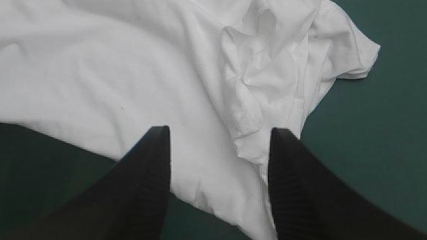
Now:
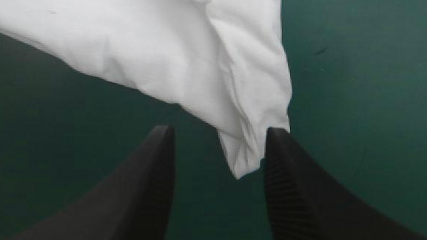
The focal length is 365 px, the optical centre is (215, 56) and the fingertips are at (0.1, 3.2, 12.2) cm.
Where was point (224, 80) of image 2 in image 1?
[267, 212]
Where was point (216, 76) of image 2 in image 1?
[262, 210]
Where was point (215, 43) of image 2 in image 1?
[263, 189]
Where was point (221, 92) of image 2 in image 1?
[265, 220]
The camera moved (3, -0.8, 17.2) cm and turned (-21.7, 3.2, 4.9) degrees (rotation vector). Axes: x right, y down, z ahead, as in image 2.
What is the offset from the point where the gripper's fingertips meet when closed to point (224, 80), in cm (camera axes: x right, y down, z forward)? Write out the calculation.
In image 1: (267, 212)
Lens distortion: small
Corrected for the turn = (267, 212) rotated by (21.7, -3.2, -4.9) degrees = (249, 61)
Shift in x = 249 - 224 = 25 px
Pixels from centre = 249 - 215 = 34 px
Depth = (focal length · move right - pixels from centre · move ahead) / shift = (365 · 3 - 34 · 17.2) / 25 = (1095 - 584.8) / 25 = 510.2 / 25 = 20.4 cm
Right of the camera = (x - centre x) · depth / focal length = (224 - 215) · 20.4 / 365 = 0.5 cm
Down from the camera = (y - centre y) · depth / focal length = (80 - 56) · 20.4 / 365 = 1.3 cm
Offset = (right, down, depth) - fingertips = (0.5, 1.3, 20.4) - (0.1, 3.2, 12.2) = (0.4, -1.9, 8.2) cm
Between the fingers? no
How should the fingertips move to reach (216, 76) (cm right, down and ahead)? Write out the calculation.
In image 1: (262, 210)
Lens distortion: small
Corrected for the turn = (262, 210) rotated by (21.7, -3.2, -4.9) degrees = (245, 60)
Shift in x = 245 - 216 = 29 px
Pixels from centre = 245 - 215 = 30 px
Depth = (focal length · move right - pixels from centre · move ahead) / shift = (365 · 3 - 30 · 17.2) / 29 = (1095 - 516) / 29 = 579 / 29 = 20.0 cm
Right of the camera = (x - centre x) · depth / focal length = (216 - 215) · 20.0 / 365 = 0.1 cm
Down from the camera = (y - centre y) · depth / focal length = (76 - 56) · 20.0 / 365 = 1.1 cm
Offset = (right, down, depth) - fingertips = (0.1, 1.1, 20.0) - (0.1, 3.2, 12.2) = (0.0, -2.1, 7.8) cm
Between the fingers? no
